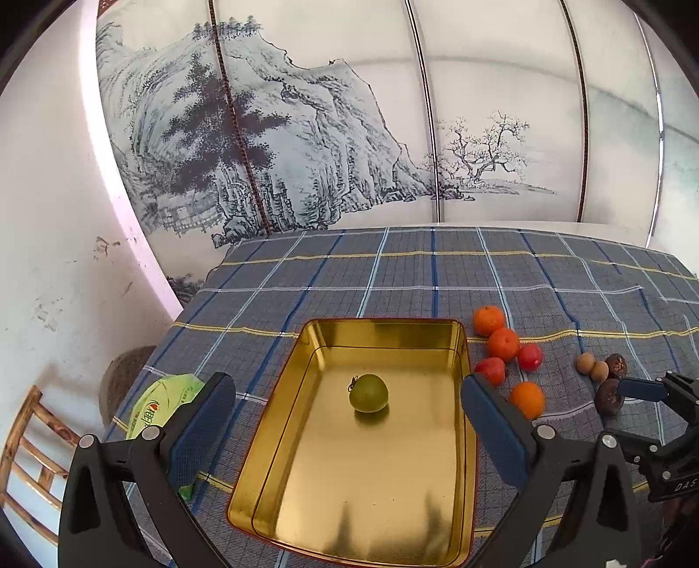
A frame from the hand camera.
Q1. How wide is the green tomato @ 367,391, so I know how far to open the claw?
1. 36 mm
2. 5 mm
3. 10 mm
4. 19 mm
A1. 1. 36 mm

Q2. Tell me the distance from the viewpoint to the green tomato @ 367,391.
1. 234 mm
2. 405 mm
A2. 1. 234 mm

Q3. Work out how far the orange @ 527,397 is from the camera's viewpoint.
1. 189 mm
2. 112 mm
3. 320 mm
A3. 1. 189 mm

